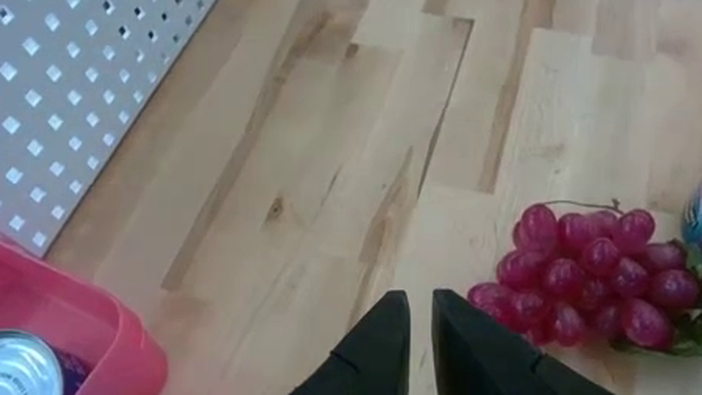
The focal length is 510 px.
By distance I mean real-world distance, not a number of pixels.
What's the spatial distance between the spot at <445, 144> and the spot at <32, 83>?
24.5 cm.
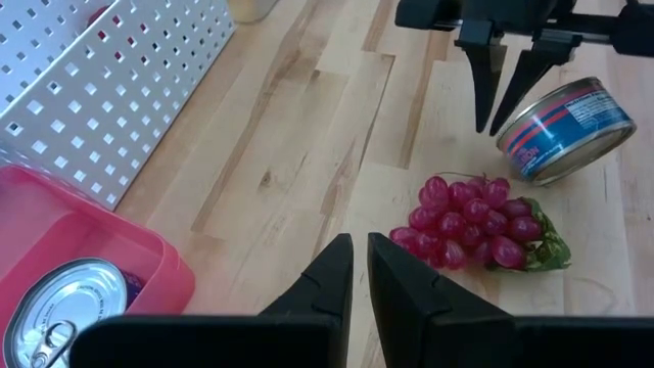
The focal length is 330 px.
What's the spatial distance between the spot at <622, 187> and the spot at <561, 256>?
12.4 cm.
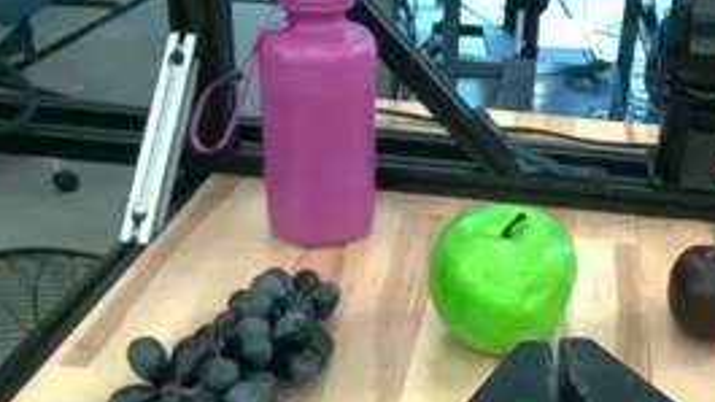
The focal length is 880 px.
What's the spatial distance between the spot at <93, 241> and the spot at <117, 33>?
137.6 cm.
